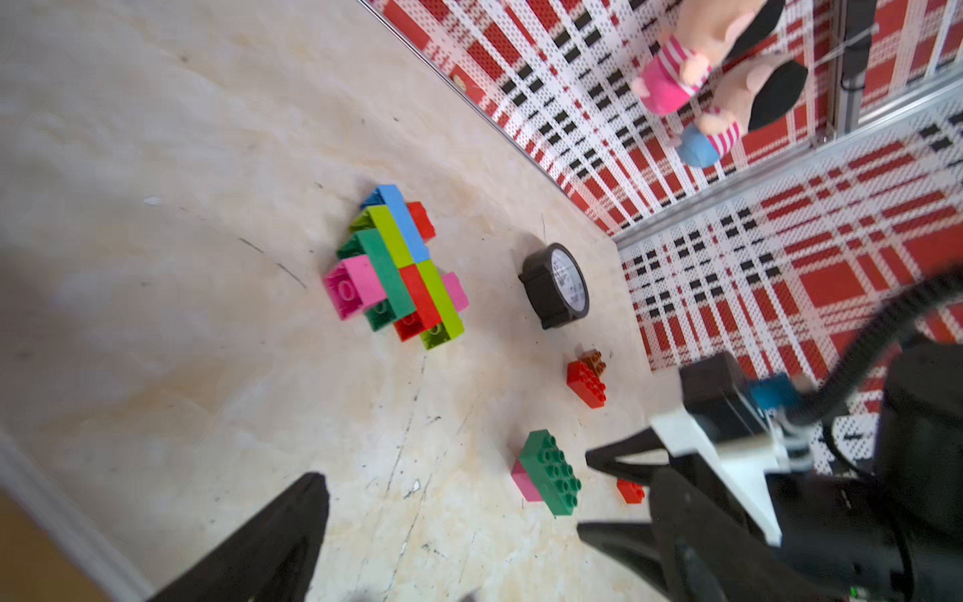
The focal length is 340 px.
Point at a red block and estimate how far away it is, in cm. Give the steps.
Position in the image: (587, 385)
Opposite edges: (568, 366), (604, 402)
Apparent size = sqrt((604 - 568)^2 + (402 - 366)^2) = 51 px
Real size: about 6.8 cm
Distance = focal length * real size / apparent size = 340 * 6.8 / 51 = 45.3 cm
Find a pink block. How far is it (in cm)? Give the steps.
Position in the image: (352, 285)
Opposite edges: (330, 297), (376, 274)
Apparent size = sqrt((376 - 330)^2 + (297 - 274)^2) = 51 px
Real size: about 3.7 cm
Distance = focal length * real size / apparent size = 340 * 3.7 / 51 = 24.7 cm
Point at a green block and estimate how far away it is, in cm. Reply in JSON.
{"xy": [546, 467], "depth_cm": 29.6}
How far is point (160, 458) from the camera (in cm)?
15.2
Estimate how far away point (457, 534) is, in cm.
25.2
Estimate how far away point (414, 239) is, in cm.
27.4
